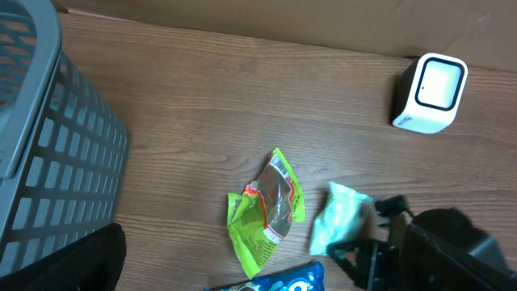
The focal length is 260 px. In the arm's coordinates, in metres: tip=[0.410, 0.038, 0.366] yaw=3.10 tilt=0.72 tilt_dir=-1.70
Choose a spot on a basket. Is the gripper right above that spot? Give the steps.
Basket: at (63, 134)
Spot straight below the gripper: (242, 222)
Error right in the picture ≈ -0.190 m
Error up in the picture ≈ 0.087 m
Picture right, in the arm's axes = (cos(yaw), sin(yaw)) = (cos(3.10), sin(3.10)) = (-0.999, 0.042)
Picture up, in the arm's axes = (-sin(yaw), cos(yaw)) = (-0.042, -0.999)
Move = error right × picture right + error up × picture up = -0.190 × (-0.999, 0.042) + 0.087 × (-0.042, -0.999) = (0.186, -0.095) m
Target = tip + move = (0.410, 0.038) + (0.186, -0.095) = (0.596, -0.057) m
Length of the move = √(0.186² + (-0.095)²) = 0.209 m
Lined up (within 0.02 m)? 0.209 ≥ 0.02, so no
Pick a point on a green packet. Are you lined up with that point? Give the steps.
Green packet: at (264, 209)
Spot straight below the gripper: (242, 222)
Error right in the picture ≈ 0.033 m
Error up in the picture ≈ 0.018 m
Picture right, in the arm's axes = (cos(yaw), sin(yaw)) = (cos(3.10), sin(3.10)) = (-0.999, 0.042)
Picture up, in the arm's axes = (-sin(yaw), cos(yaw)) = (-0.042, -0.999)
Move = error right × picture right + error up × picture up = 0.033 × (-0.999, 0.042) + 0.018 × (-0.042, -0.999) = (-0.034, -0.017) m
Target = tip + move = (0.410, 0.038) + (-0.034, -0.017) = (0.376, 0.021) m
Length of the move = √((-0.034)² + (-0.017)²) = 0.038 m
Lined up (within 0.02 m)? 0.038 ≥ 0.02, so no
